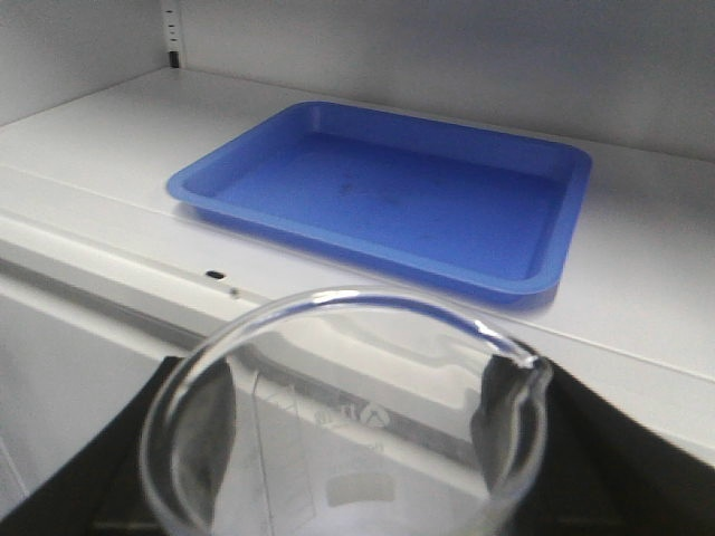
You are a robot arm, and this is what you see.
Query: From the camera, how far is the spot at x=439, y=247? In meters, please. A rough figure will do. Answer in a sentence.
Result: The camera sees the spot at x=439, y=247 at a depth of 0.44 m.
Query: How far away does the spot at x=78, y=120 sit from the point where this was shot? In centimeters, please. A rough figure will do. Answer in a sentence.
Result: Along the camera's viewing axis, the spot at x=78, y=120 is 66 cm out.
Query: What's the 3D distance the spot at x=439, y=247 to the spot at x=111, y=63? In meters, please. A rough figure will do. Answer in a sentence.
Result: Between the spot at x=439, y=247 and the spot at x=111, y=63, the distance is 0.56 m.
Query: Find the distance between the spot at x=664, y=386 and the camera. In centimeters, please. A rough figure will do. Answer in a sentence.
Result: The spot at x=664, y=386 has a depth from the camera of 33 cm.
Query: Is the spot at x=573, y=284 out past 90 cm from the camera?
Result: no
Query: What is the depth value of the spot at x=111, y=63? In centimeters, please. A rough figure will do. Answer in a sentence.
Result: Seen from the camera, the spot at x=111, y=63 lies at a depth of 75 cm.
